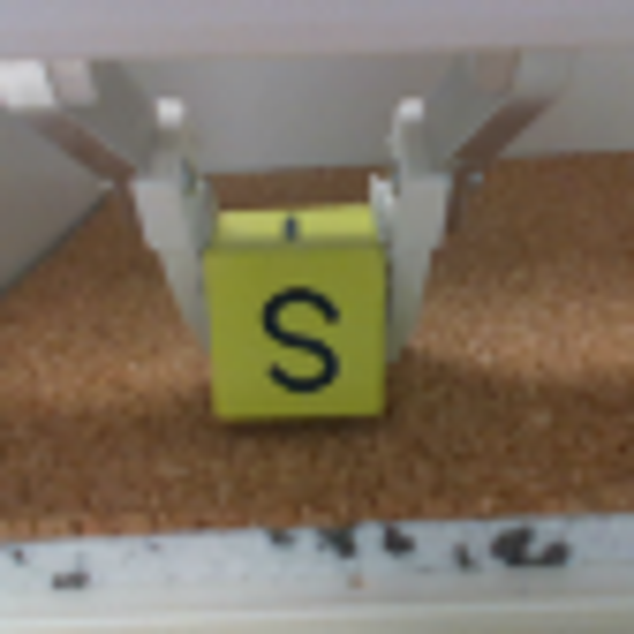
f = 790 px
Input: How big is the depth gap between the spot at (x=562, y=358) and the spot at (x=456, y=449)?
A. 3mm
B. 15mm
C. 32mm
D. 7mm
Output: C.
Input: dist the desk near (x=116, y=396) to the yellow block near (x=305, y=335)?
A. 51mm
B. 34mm
Output: A.
Input: Calculate the distance from the spot at (x=532, y=532) to the spot at (x=335, y=305).
A. 107mm
B. 57mm
C. 370mm
D. 199mm
Output: B.
Input: For this image, determine the depth of the desk near (x=116, y=396).
A. 292mm
B. 118mm
C. 185mm
D. 75mm
Output: C.
Input: How far off is the yellow block near (x=305, y=335) from whoever took this picture?
A. 165mm
B. 107mm
Output: A.
